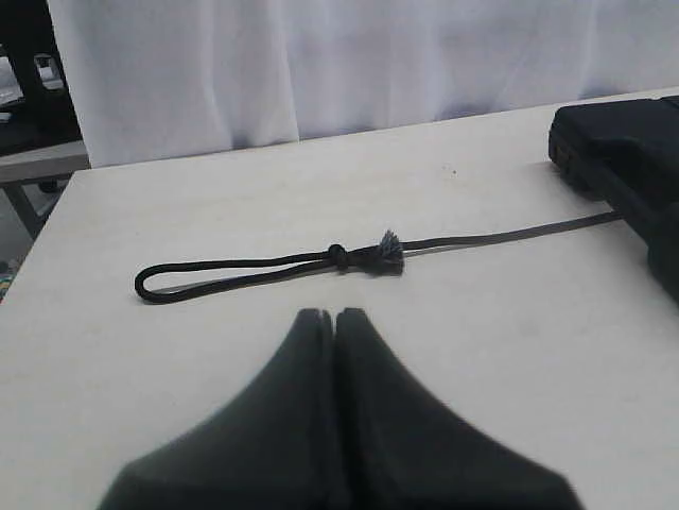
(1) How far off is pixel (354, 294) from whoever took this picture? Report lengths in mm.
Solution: 420 millimeters
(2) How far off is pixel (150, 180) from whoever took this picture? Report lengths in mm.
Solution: 632 millimeters
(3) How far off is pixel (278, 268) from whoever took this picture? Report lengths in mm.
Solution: 460 millimeters
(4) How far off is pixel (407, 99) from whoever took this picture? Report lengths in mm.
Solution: 699 millimeters
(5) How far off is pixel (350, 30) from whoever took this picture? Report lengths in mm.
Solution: 638 millimeters
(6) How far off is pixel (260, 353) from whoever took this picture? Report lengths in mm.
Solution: 375 millimeters
